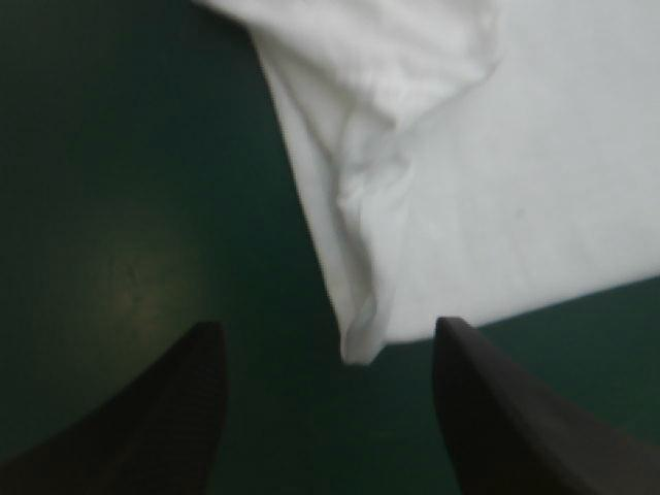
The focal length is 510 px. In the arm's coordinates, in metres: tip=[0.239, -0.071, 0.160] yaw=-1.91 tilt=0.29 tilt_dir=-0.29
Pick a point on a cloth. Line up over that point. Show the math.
Cloth: at (472, 143)
Where the gripper would land: (332, 286)
Offset right in the image ≈ 0.055 m
Offset up in the image ≈ 0.054 m
Image right, in the arm's axes = (cos(yaw), sin(yaw)) = (cos(-1.91), sin(-1.91)) = (-0.333, -0.943)
Image up, in the arm's axes = (-sin(yaw), cos(yaw)) = (0.943, -0.333)
Move = offset right * image right + offset up * image up = 0.055 * (-0.333, -0.943) + 0.054 * (0.943, -0.333) = (0.033, -0.070) m
New position = tip + move = (0.239, -0.071) + (0.033, -0.070) = (0.272, -0.141) m
Distance to move = sqrt(0.033^2 + (-0.070)^2) = 0.077 m
Already lined up (within 0.02 m)? 0.077 >= 0.02, so no
